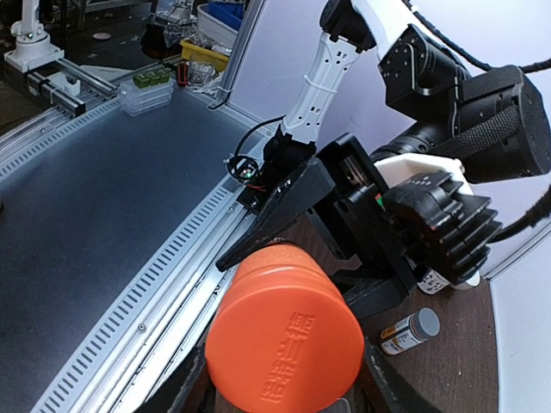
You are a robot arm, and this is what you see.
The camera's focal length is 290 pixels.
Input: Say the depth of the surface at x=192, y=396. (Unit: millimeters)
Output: ~68 mm
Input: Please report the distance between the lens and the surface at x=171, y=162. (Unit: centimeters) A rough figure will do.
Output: ~57 cm
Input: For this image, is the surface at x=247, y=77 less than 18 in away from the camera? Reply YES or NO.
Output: NO
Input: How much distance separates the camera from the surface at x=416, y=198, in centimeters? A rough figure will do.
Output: ~9 cm
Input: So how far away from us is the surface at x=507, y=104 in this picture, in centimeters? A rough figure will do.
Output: ~13 cm
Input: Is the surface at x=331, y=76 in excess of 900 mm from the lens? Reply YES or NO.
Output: NO
